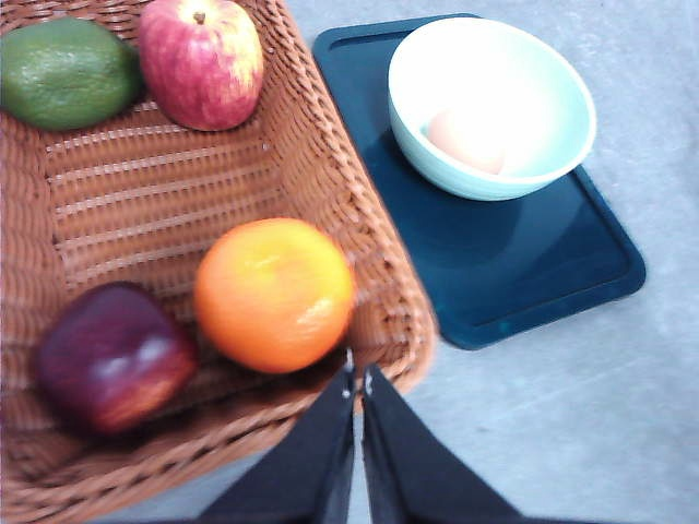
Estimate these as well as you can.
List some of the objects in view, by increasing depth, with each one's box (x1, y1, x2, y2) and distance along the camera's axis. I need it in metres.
dark purple fruit: [36, 283, 198, 434], 0.202 m
orange fruit: [194, 218, 355, 373], 0.221 m
green avocado: [0, 17, 143, 130], 0.271 m
red apple: [139, 0, 263, 131], 0.272 m
brown wicker basket: [0, 0, 435, 523], 0.299 m
dark blue tray: [313, 16, 645, 349], 0.326 m
light blue bowl: [389, 17, 596, 201], 0.359 m
pink egg: [427, 105, 507, 175], 0.373 m

